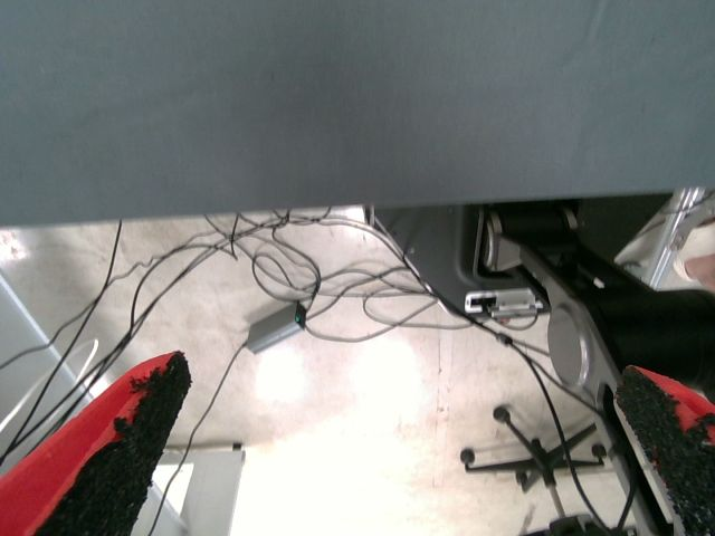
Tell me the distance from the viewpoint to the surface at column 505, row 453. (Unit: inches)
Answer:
Roughly 78.8 in from the viewpoint.
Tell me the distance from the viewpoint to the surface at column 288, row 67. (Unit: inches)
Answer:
Roughly 6.9 in.
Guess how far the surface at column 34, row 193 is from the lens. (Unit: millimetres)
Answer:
Around 206 mm.
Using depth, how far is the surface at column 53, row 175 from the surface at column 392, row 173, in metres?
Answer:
Just about 0.159 m.
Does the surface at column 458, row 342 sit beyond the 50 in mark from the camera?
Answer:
yes
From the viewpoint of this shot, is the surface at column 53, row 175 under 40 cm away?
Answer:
yes
